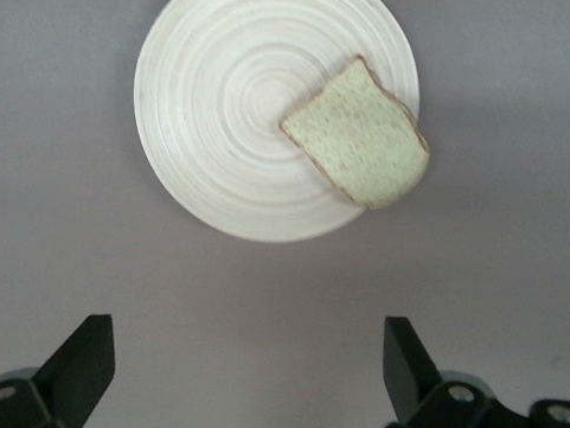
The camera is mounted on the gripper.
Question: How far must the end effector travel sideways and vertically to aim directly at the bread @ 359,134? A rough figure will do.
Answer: Right: 97 mm / up: 71 mm.

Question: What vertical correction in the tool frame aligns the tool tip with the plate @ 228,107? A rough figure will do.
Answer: Up: 101 mm.

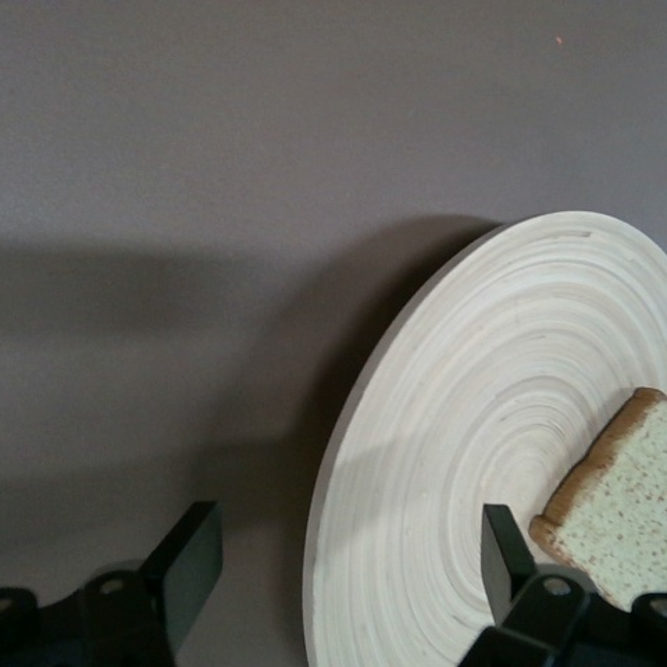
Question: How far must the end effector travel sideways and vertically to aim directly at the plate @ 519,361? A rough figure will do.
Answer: Right: 80 mm / up: 41 mm.

